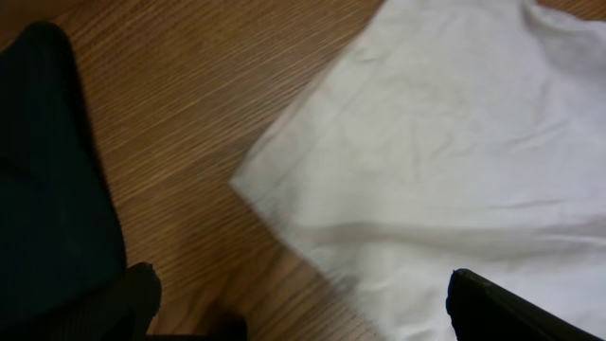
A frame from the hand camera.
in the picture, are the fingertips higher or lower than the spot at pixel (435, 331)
higher

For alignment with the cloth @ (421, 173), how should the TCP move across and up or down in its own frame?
right by 9.7 centimeters, then down by 4.0 centimeters

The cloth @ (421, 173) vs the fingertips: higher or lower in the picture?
higher

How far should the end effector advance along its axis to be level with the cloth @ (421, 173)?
approx. 15.4 centimeters

